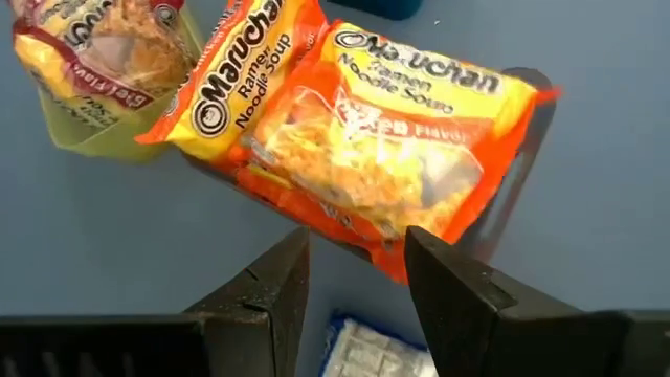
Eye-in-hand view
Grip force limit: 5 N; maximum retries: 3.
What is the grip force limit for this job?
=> 5 N
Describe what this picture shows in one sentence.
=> A gripper's two dark jaws point toward orange and yellow packets of Maruchan ramen noodle soup on a dark tray, with another noodle packet in a green container and a partly visible blue and white item nearby.
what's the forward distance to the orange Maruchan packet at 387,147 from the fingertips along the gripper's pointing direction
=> 5.3 centimeters
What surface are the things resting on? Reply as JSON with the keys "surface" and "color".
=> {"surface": "flat tabletop", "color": "blue-grey"}
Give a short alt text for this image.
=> Gripper above Maruchan ramen packets
